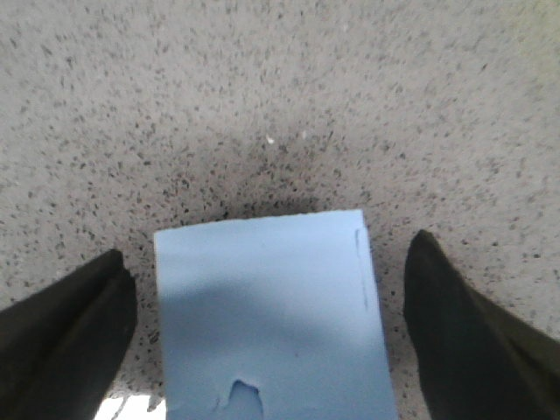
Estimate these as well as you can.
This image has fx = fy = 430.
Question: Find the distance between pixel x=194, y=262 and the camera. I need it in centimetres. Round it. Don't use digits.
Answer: eleven centimetres

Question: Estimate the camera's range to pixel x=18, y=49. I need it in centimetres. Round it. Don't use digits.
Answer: nineteen centimetres

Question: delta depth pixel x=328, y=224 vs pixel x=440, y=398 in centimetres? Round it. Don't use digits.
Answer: three centimetres

